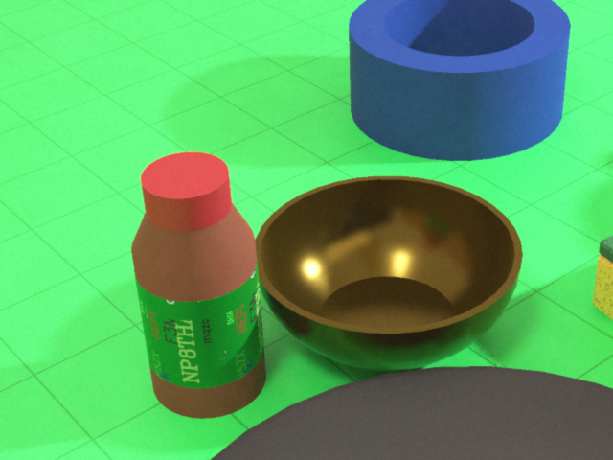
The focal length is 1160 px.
need width of the bottle
[centimeters] Answer in JSON.
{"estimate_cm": 4.2}
What gripper opening do I need for the bowl near (x=388, y=269) (centimeters)? Answer in JSON.
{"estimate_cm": 9.8}
Who's farther from the camera here, the bottle or the bowl near (x=388, y=269)? Answer in JSON.
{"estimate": "bowl"}
Estimate the actual length of the bottle. [centimeters] Answer in JSON.
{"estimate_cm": 9.9}
